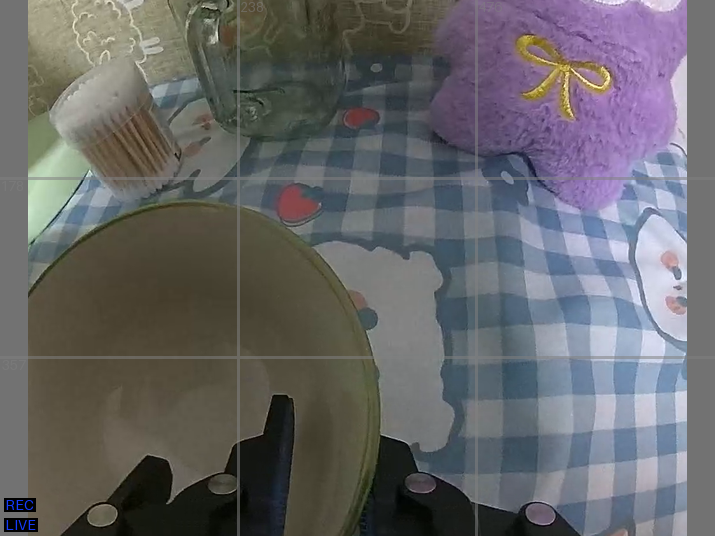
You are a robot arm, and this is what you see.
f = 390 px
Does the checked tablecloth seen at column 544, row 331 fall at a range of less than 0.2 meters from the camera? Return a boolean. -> true
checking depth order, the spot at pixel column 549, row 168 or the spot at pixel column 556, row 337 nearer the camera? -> spot at pixel column 556, row 337
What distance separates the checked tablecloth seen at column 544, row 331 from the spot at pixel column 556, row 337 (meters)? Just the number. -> 0.005
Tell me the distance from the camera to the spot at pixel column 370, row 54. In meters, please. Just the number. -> 0.258
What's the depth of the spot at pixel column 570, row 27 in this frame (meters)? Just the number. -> 0.125
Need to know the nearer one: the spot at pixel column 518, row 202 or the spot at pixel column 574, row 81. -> spot at pixel column 574, row 81
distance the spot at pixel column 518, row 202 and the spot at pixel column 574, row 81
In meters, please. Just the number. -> 0.070
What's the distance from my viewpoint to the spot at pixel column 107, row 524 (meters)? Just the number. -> 0.051
